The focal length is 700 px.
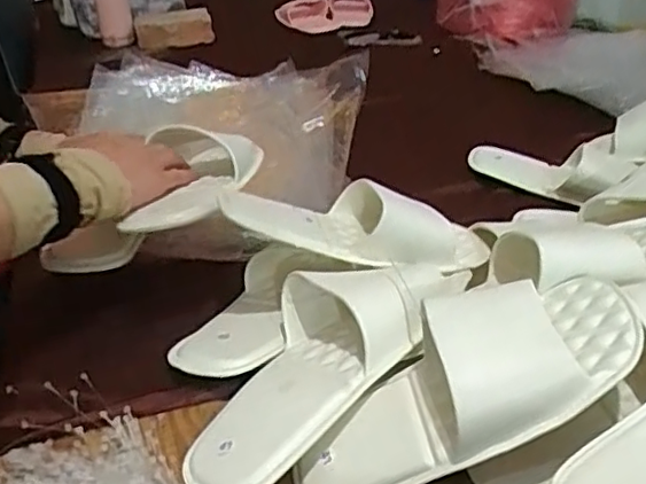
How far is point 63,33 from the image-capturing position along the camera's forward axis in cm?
176.4

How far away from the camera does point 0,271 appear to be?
0.670m

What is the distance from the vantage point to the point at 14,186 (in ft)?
1.642

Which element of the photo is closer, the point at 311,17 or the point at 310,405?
the point at 310,405

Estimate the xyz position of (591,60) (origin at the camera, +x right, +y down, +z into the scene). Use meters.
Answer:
(0.509, -0.345, 1.314)

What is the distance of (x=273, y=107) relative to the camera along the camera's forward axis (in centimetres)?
90.4

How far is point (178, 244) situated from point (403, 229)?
0.256m

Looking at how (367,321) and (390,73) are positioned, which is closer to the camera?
(367,321)

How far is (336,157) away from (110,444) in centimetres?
49.8

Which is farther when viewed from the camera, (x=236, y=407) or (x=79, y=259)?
(x=79, y=259)

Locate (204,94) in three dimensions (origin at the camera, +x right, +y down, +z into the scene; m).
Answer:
(-0.177, -0.221, 1.048)

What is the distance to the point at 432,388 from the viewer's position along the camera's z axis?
0.450 meters

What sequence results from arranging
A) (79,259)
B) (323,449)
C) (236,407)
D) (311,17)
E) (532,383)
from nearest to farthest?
(532,383), (323,449), (236,407), (79,259), (311,17)

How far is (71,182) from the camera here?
1.769 feet

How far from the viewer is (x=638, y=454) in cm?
35.8

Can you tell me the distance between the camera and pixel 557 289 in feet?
1.520

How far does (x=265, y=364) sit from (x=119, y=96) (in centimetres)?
62.9

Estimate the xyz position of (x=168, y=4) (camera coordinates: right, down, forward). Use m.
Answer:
(-0.364, -0.560, 1.649)

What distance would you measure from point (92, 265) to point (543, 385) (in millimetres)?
405

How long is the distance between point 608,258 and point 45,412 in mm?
420

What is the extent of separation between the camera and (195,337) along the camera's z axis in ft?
1.875

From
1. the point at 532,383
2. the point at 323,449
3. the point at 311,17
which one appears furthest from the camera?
the point at 311,17

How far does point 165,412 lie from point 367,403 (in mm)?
154
